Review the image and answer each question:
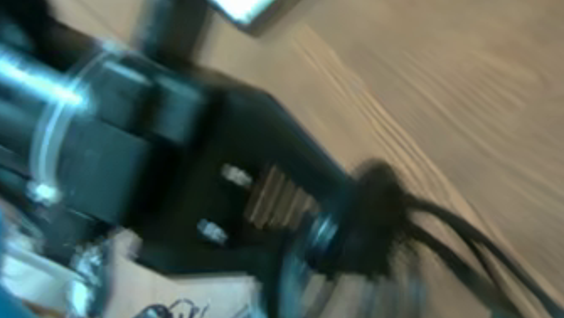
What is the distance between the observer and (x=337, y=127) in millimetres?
625

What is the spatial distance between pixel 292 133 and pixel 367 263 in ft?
0.169

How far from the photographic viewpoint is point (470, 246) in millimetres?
407

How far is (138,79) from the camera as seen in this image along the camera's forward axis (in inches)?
6.11

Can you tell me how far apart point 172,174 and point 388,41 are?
21.03 inches

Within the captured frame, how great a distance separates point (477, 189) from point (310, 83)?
13.55 inches

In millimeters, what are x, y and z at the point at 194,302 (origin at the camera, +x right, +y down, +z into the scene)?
(-93, 154, 613)

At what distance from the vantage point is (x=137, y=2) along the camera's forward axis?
82.0 centimetres

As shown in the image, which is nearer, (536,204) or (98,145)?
(98,145)

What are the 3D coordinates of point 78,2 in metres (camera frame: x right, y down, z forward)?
(-0.288, -0.224, 0.802)

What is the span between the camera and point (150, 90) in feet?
0.515

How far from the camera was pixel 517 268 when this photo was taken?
1.219 ft

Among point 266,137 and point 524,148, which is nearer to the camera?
point 266,137

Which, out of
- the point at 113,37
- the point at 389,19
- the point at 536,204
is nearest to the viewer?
the point at 536,204

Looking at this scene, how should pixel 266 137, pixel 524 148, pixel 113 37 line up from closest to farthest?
1. pixel 266 137
2. pixel 524 148
3. pixel 113 37

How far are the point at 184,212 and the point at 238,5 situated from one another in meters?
0.068

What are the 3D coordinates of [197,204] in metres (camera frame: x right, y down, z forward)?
(-0.026, 0.014, 0.181)

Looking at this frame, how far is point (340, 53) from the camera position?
28.64 inches

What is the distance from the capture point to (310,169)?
182 mm

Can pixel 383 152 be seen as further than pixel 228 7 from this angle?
Yes

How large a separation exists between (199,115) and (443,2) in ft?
1.800

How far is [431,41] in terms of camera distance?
23.69 inches

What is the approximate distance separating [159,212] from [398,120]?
1.360 feet
